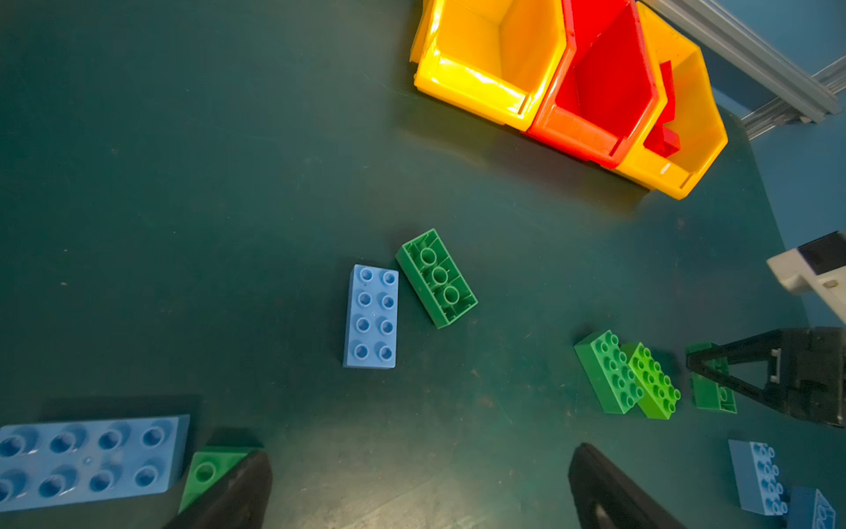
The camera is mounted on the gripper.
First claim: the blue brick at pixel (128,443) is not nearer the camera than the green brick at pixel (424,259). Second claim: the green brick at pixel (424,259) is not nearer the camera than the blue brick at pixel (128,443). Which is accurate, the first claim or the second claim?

The second claim

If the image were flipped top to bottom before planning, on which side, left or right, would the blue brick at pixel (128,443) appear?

Left

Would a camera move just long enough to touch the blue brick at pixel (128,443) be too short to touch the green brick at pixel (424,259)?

Yes

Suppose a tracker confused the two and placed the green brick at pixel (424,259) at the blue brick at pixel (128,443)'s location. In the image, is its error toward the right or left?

Left

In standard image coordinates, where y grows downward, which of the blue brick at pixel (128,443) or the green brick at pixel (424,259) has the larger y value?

The blue brick

